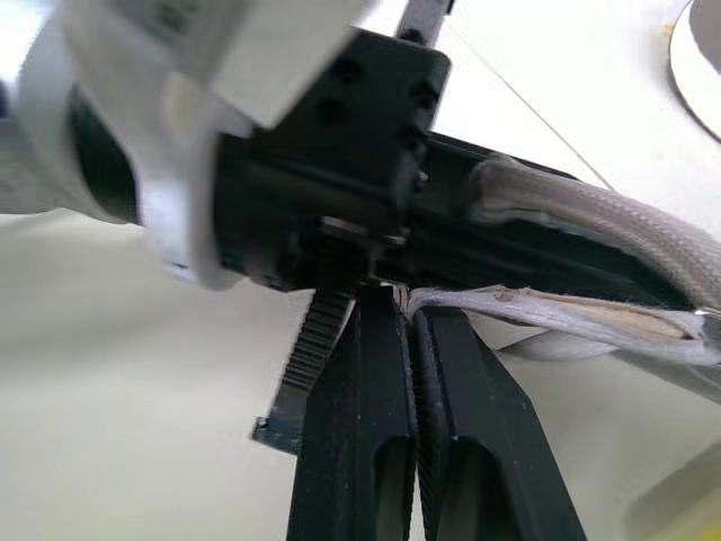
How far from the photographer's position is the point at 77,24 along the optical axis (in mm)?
79

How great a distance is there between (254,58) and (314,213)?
29mm

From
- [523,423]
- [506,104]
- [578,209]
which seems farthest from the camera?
[506,104]

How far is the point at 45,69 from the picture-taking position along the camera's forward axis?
0.089 m

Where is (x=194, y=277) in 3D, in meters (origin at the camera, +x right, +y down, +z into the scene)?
(-0.036, 0.002, 0.098)

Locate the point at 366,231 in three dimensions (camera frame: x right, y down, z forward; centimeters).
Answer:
(0.2, -0.8, 8.8)

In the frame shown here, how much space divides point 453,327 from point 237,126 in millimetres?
52

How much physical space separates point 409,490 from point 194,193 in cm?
6.2

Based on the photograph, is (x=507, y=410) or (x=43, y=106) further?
(x=43, y=106)

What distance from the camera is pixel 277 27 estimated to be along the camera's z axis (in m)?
0.071

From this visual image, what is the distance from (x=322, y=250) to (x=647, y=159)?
278 mm

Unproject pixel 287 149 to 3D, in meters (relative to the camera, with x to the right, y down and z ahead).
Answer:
(-0.012, -0.022, 0.080)

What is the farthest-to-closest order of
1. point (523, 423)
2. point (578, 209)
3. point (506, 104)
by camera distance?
1. point (506, 104)
2. point (578, 209)
3. point (523, 423)

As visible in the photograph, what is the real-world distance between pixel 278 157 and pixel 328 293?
32 mm

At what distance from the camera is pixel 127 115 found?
8.1 cm

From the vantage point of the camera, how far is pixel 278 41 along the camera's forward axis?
0.072m

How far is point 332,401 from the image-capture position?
0.064m

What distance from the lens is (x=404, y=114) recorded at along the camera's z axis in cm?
8.5

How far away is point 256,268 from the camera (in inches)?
3.85

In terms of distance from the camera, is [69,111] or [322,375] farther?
[69,111]

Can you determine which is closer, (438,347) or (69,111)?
(438,347)

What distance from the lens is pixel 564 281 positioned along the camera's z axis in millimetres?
82
